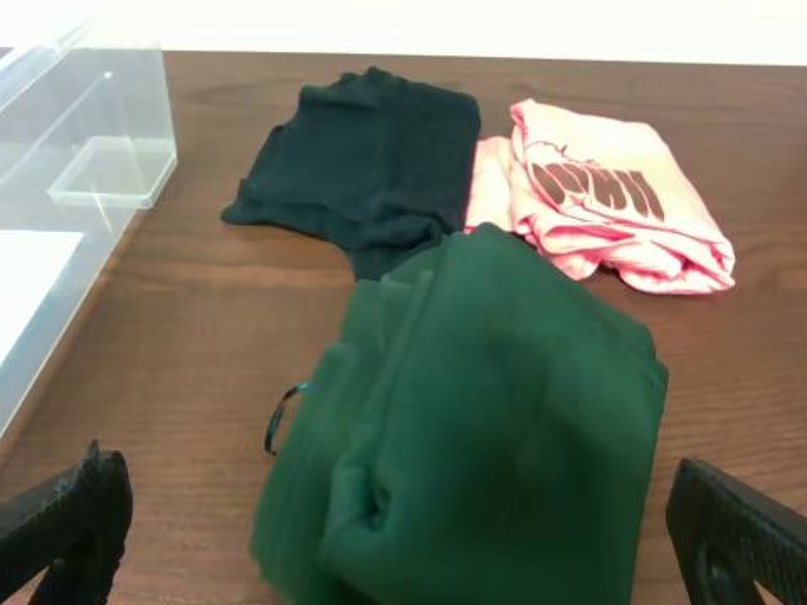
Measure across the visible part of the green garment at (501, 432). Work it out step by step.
True size ≈ 13.9 cm
Edges: (305, 399), (651, 458)
Size in pixels = √((651 − 305)² + (458 − 399)²) = 351 px
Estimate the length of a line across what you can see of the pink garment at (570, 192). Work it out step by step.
True size ≈ 15.5 cm
Edges: (474, 172), (712, 222)
Size in pixels = √((712 − 474)² + (222 − 172)²) = 243 px
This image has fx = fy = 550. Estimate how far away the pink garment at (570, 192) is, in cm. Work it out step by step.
Depth = focal length × true size / size in pixels = 550 × 15.5 / 243 = 35.1 cm
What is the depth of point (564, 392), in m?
0.20
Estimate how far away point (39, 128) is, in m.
0.25
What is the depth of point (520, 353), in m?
0.20
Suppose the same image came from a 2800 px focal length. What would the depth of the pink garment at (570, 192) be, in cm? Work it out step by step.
Depth = focal length × true size / size in pixels = 2800 × 15.5 / 243 = 178.6 cm
